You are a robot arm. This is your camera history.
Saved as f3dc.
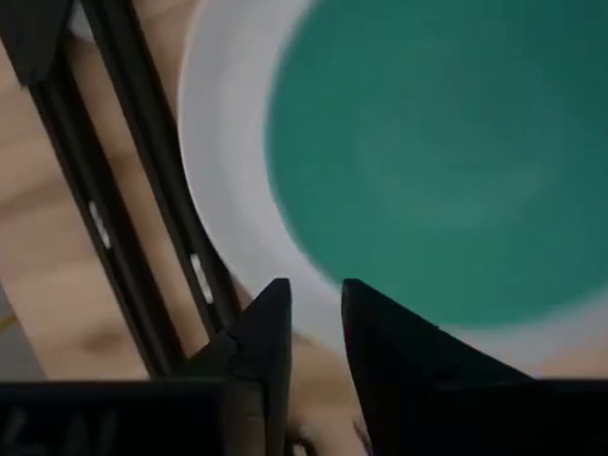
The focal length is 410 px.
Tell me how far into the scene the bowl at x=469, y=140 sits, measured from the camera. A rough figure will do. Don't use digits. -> two hundred six millimetres
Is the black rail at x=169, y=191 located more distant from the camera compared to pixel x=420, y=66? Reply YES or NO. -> YES
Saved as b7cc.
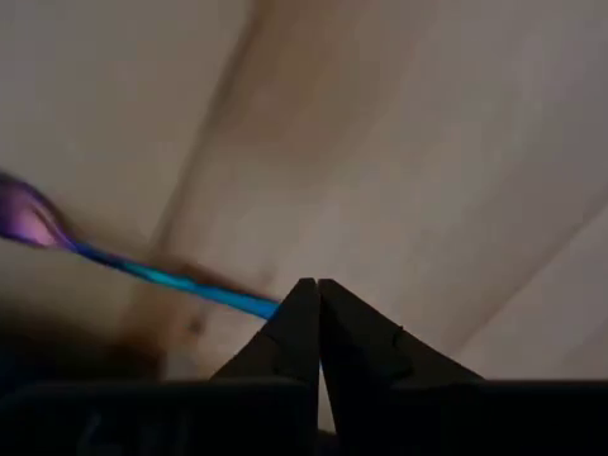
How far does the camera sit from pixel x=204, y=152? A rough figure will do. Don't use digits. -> one hundred thirty-four millimetres
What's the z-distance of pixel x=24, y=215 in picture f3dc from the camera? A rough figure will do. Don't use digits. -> two hundred seventy-three millimetres
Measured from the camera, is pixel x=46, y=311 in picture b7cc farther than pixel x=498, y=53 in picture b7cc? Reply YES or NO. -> YES
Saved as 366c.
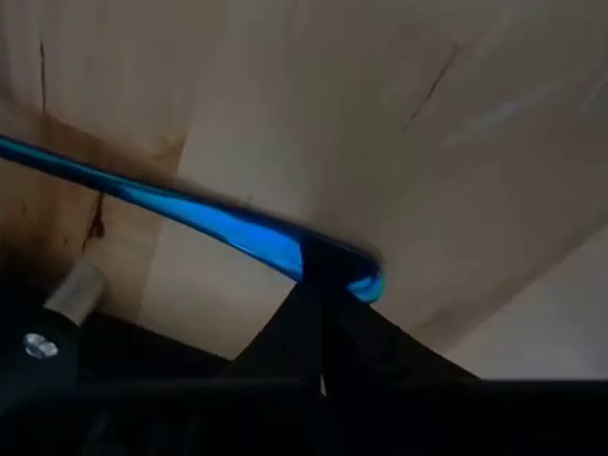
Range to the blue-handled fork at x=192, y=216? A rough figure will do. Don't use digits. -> one hundred nine millimetres
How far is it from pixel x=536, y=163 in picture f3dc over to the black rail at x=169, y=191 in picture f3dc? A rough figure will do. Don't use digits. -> one hundred ninety-five millimetres
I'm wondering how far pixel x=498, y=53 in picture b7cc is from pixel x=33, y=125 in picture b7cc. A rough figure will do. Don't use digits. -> one hundred forty-six millimetres
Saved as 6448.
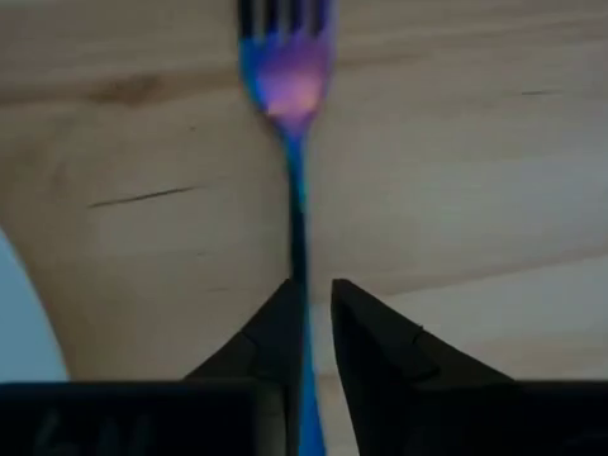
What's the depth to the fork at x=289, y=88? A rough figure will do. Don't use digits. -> one hundred millimetres
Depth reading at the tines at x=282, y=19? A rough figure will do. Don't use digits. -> ninety-seven millimetres
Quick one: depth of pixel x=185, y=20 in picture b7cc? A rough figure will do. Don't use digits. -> one hundred fifteen millimetres
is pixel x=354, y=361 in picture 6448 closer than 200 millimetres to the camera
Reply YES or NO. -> YES
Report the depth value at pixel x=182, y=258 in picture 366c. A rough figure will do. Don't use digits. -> one hundred twenty-two millimetres
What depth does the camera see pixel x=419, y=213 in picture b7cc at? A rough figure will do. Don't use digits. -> one hundred fifty-six millimetres
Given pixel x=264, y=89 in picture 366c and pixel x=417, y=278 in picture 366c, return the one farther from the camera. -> pixel x=417, y=278 in picture 366c
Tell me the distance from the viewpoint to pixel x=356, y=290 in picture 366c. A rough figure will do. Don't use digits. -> one hundred twenty millimetres
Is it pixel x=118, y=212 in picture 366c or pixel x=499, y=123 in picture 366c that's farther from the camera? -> pixel x=118, y=212 in picture 366c
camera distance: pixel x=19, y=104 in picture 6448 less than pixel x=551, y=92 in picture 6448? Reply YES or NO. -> YES
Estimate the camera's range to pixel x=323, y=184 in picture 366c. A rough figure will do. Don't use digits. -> one hundred two millimetres
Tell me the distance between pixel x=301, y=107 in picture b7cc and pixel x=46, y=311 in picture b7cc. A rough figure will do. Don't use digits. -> one hundred twenty-eight millimetres
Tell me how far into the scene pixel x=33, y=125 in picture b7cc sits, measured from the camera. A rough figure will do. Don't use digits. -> one hundred twenty-three millimetres
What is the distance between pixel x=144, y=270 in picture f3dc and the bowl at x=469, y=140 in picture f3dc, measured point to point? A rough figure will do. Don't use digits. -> two hundred six millimetres
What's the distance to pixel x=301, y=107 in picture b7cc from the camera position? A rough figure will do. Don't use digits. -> one hundred thirty-one millimetres
